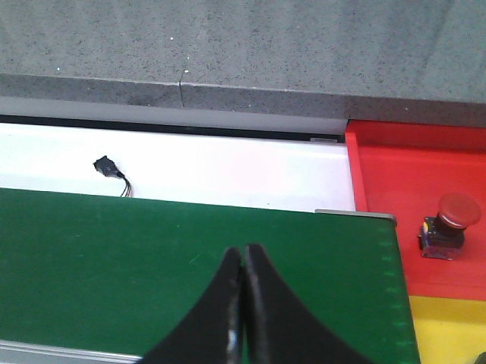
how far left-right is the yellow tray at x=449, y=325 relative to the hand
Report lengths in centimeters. Right 19.7 cm.
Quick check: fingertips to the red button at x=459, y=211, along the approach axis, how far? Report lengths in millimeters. Roughly 221 mm.
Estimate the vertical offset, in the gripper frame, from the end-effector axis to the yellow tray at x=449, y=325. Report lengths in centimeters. Down 19.0 cm.
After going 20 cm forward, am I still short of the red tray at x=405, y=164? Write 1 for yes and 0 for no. 1
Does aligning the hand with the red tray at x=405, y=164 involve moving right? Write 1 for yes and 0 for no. 1
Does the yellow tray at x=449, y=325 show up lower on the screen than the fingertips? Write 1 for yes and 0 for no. 1.
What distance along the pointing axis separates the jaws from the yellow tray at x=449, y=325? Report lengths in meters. Roughly 0.182 m.
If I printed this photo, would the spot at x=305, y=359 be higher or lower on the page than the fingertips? Lower.
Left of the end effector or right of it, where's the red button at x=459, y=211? Right.
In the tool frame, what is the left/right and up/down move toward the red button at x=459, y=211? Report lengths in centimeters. Right 20.7 cm / down 8.9 cm.
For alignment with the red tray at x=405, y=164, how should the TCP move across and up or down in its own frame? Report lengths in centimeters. Right 21.7 cm / down 9.2 cm.
